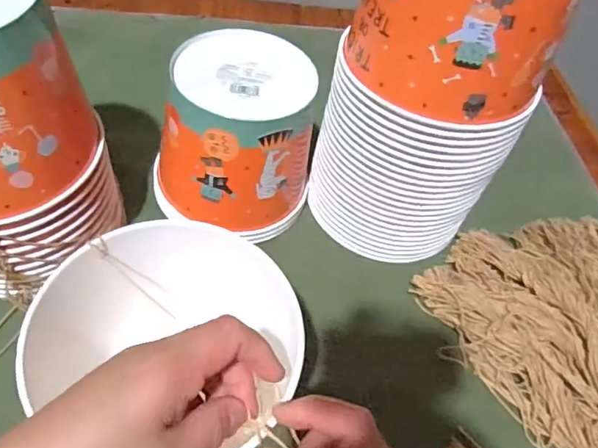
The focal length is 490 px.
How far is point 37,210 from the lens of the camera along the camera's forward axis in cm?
36.4

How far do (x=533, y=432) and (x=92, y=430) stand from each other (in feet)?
1.19

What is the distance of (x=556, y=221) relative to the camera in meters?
0.53

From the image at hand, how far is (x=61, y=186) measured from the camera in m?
0.37

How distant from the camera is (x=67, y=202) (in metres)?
0.38

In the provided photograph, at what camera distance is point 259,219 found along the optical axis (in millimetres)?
482

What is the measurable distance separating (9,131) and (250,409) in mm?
234

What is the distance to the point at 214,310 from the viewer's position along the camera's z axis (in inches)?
14.48

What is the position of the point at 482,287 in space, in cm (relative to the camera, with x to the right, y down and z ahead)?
(16.4, 5.6, 47.0)

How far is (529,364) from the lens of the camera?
0.44 metres

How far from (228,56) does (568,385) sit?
408 millimetres

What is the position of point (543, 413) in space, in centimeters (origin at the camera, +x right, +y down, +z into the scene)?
(19.8, 15.4, 43.6)

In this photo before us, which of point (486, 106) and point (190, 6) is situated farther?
point (190, 6)

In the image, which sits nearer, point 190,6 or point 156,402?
point 156,402

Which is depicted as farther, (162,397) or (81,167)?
(81,167)

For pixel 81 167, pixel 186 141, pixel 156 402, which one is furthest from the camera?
pixel 186 141

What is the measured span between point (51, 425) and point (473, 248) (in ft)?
1.34

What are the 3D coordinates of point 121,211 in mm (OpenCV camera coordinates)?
(-180, -13, 482)

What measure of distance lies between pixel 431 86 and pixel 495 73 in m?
0.04

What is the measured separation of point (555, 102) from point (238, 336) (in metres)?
0.67

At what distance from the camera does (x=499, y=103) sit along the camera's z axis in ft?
1.20

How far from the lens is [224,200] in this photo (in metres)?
0.45

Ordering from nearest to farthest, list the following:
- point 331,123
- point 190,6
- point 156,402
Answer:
point 156,402
point 331,123
point 190,6
